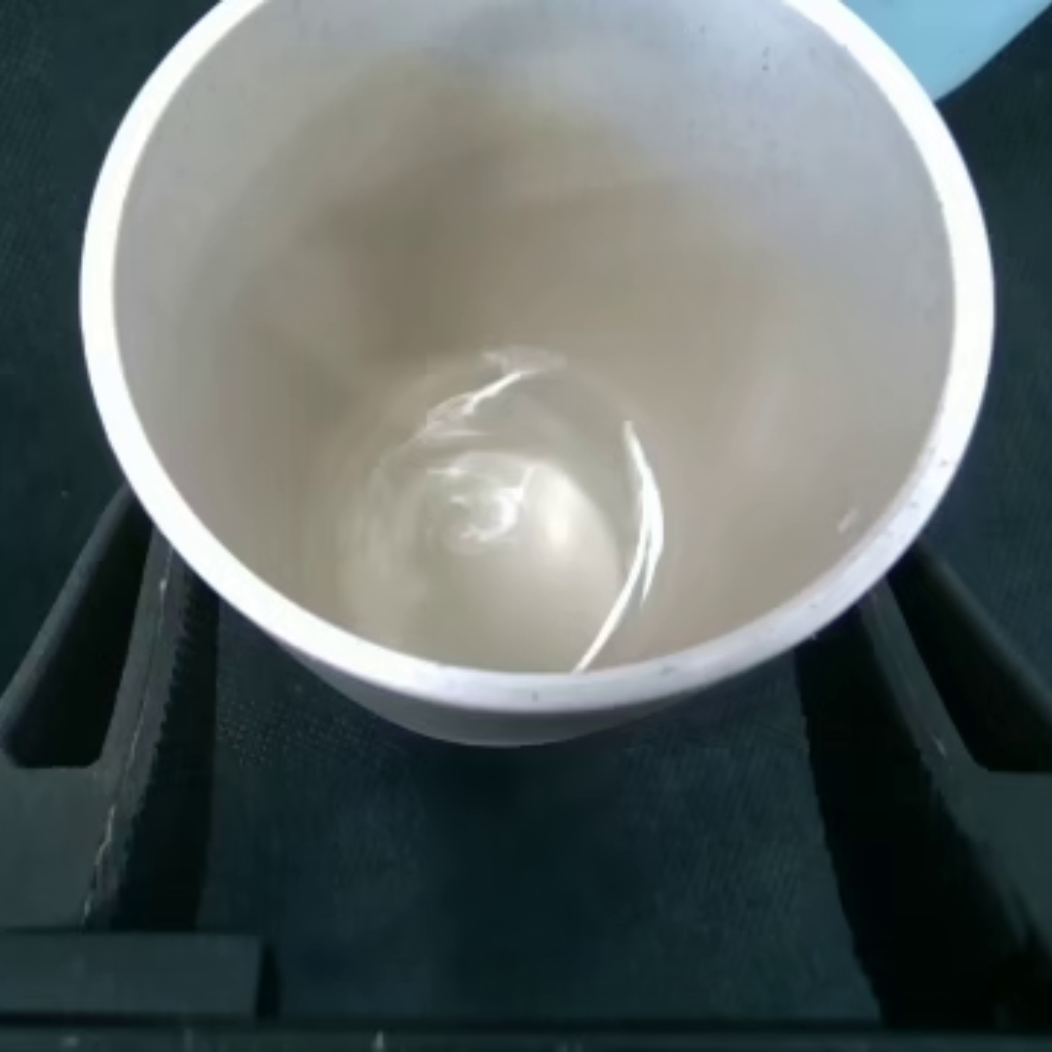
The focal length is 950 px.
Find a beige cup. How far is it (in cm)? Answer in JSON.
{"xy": [618, 191], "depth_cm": 12.3}
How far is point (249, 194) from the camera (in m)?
0.109
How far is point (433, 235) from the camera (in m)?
0.134
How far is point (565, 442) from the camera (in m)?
0.160
